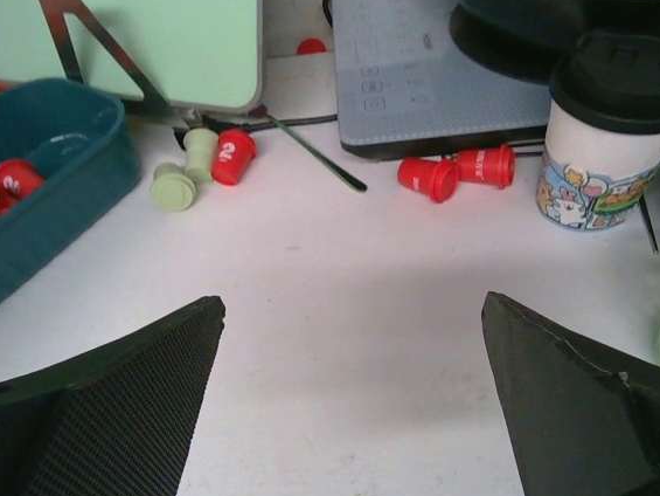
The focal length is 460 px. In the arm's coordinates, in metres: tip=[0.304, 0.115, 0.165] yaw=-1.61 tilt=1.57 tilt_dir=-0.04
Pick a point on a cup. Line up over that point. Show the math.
Cup: at (627, 91)
Going straight down, the gripper lands at: (379, 452)
Offset right in the picture ≈ 0.155 m
Offset up in the picture ≈ 0.148 m
Picture right, in the arm's axes = (cos(yaw), sin(yaw)) = (cos(-1.61), sin(-1.61)) = (-0.039, -0.999)
Picture up, in the arm's axes = (-sin(yaw), cos(yaw)) = (0.999, -0.039)
Move = offset right · picture right + offset up · picture up = 0.155 · (-0.039, -0.999) + 0.148 · (0.999, -0.039) = (0.142, -0.161) m
New position = tip + move = (0.304, 0.115) + (0.142, -0.161) = (0.446, -0.046) m
Distance to move = √(0.142² + (-0.161)²) = 0.215 m
Lined up before the move (within 0.02 m)? 0.215 ≥ 0.02, so no
